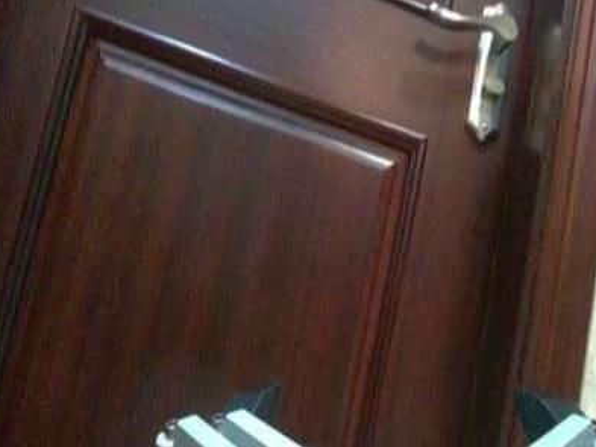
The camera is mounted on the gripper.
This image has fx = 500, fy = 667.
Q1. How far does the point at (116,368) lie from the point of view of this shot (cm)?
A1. 60.9 centimeters

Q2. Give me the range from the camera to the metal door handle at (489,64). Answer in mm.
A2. 628 millimeters

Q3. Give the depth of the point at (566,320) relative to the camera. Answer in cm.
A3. 49.1 centimeters

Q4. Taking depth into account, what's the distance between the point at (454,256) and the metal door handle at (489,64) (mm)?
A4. 200 millimeters

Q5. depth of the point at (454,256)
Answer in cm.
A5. 61.4 centimeters

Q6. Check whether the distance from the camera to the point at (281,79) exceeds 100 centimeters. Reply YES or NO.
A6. NO

